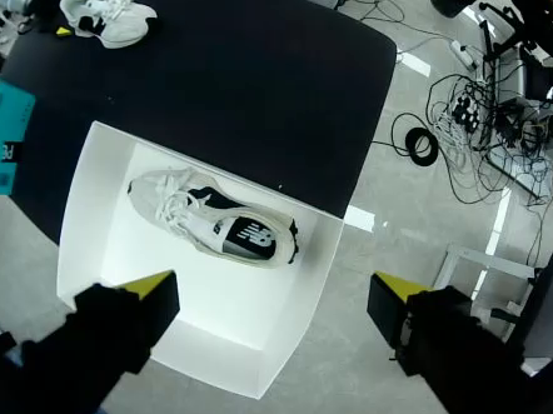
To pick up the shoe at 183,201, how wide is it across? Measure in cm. Probably around 9.1 cm.
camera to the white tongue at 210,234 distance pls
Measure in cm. I'd estimate 34.6 cm.
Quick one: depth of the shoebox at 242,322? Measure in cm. About 44.2 cm.
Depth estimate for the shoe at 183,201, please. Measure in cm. 37.2 cm from the camera.
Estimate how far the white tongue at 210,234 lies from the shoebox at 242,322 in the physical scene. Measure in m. It's about 0.212 m.
